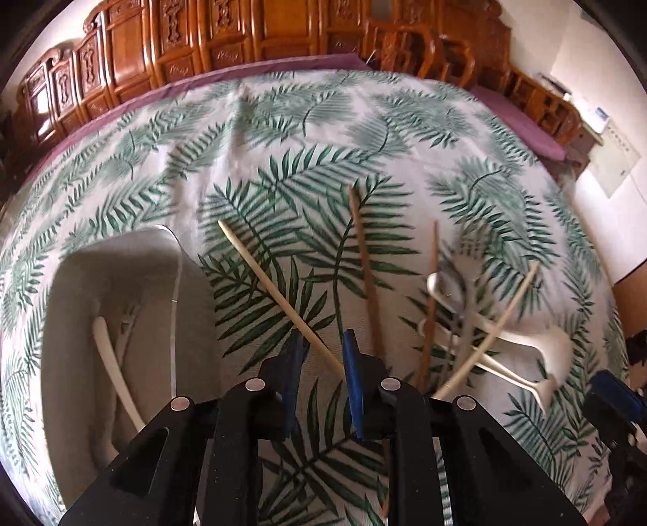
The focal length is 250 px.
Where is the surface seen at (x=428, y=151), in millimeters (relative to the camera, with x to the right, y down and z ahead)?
(119, -140, 238)

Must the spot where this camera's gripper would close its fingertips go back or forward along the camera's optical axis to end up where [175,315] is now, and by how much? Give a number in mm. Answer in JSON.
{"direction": "back", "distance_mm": 40}

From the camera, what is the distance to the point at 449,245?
0.588ft

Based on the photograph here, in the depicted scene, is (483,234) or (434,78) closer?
(483,234)

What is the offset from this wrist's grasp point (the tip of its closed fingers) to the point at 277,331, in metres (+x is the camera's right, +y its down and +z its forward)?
(-0.027, -0.001, 0.015)

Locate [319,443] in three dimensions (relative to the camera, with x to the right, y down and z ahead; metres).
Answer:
(-0.002, 0.094, 0.116)

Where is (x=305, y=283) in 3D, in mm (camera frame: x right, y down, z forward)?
(-11, 5, 160)

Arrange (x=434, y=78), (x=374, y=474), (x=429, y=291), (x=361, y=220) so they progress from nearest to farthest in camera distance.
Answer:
1. (x=374, y=474)
2. (x=429, y=291)
3. (x=361, y=220)
4. (x=434, y=78)

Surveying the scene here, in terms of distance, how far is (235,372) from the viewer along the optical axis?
0.132m

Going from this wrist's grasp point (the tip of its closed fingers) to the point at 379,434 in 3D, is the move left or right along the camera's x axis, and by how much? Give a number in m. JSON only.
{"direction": "right", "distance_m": 0.018}

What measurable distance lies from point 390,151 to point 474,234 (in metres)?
0.120

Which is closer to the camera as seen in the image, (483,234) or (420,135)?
(483,234)

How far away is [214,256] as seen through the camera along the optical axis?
0.546ft

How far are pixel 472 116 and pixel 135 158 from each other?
20.82 inches

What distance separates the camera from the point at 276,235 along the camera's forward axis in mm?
176

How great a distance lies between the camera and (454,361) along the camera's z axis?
0.446 feet

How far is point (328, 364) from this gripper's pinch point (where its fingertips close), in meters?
0.018

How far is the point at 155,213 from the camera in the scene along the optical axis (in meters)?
0.183

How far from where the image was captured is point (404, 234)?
0.181m

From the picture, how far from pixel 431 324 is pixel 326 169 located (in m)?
0.157

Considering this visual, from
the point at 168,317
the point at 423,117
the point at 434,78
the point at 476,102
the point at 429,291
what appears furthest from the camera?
the point at 434,78

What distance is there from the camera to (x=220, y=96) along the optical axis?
0.297 meters

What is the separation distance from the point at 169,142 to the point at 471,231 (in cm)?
35.2

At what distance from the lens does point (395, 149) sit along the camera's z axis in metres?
0.233

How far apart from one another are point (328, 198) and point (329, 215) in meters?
0.018

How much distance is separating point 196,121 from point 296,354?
1.092 ft
